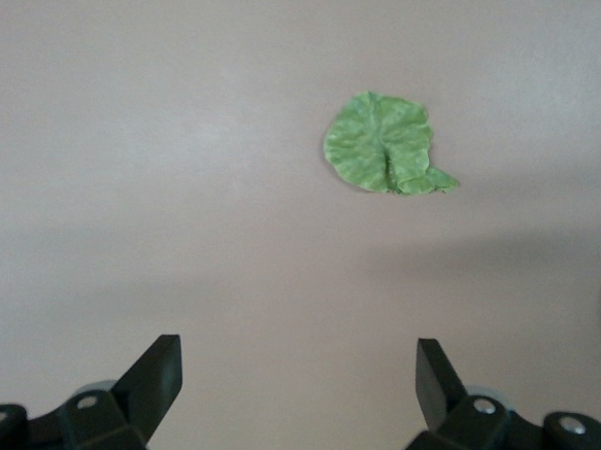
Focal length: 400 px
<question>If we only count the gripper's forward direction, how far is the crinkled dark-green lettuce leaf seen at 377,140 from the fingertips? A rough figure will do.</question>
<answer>11 inches</answer>
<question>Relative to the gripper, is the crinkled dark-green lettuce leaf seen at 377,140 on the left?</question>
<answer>No</answer>
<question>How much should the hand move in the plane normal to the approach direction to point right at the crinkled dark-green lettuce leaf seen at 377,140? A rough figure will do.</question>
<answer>Right by 3 inches; up by 4 inches</answer>
